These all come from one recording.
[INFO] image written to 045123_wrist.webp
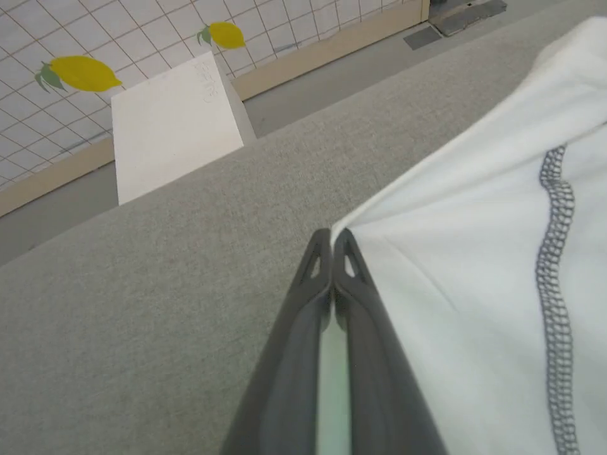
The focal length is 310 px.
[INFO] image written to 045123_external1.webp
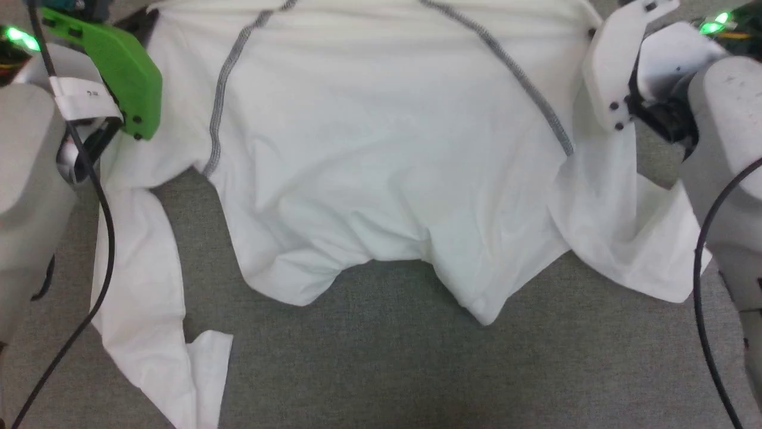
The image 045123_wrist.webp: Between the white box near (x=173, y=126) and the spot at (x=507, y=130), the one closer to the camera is the spot at (x=507, y=130).
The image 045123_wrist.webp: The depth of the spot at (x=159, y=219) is 19.6 cm.
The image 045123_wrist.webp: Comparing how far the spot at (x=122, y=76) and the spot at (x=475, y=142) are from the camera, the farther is the spot at (x=122, y=76).
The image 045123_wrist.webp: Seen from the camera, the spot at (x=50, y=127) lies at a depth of 65.8 cm.
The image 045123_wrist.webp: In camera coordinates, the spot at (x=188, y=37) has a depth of 57.5 cm.
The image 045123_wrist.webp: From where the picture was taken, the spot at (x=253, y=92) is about 72.5 cm away.
